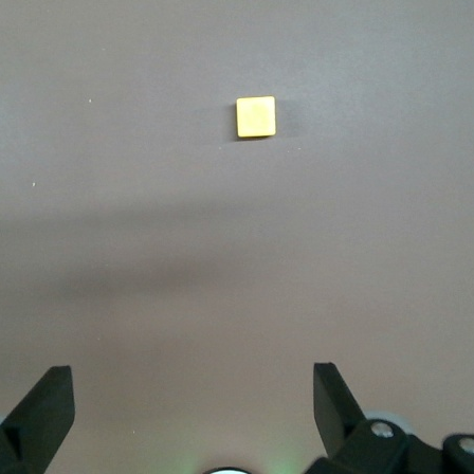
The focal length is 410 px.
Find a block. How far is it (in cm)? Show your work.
Pixel: (257, 117)
Endpoints: (254, 96), (257, 137)
Size in pixels = sqrt((257 - 254)^2 + (137 - 96)^2) = 41 px
True size ≈ 5.6 cm
Depth = focal length * true size / size in pixels = 410 * 5.6 / 41 = 56.0 cm
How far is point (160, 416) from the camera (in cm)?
68.6
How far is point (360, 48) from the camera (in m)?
0.562
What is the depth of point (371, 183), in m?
0.596
